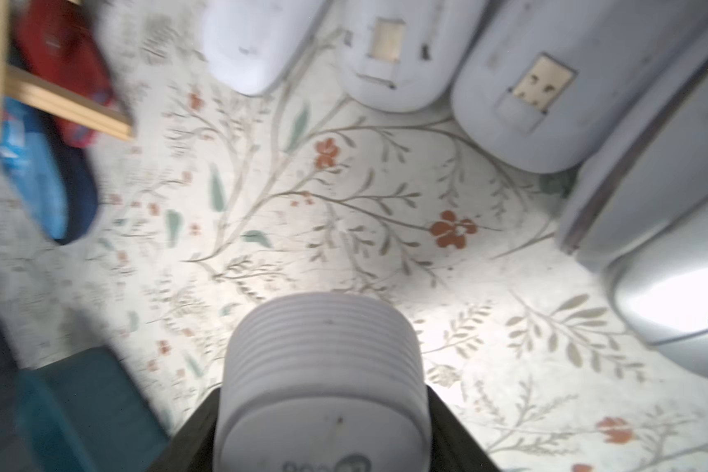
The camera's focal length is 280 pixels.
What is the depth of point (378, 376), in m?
0.06
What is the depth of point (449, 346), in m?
0.15
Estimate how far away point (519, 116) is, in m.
0.10
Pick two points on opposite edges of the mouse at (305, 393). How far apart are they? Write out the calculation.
Actual span ~ 5.2 cm
Opposite edges: (220, 393), (427, 393)
Span in pixels = 427 - 220 = 207 px
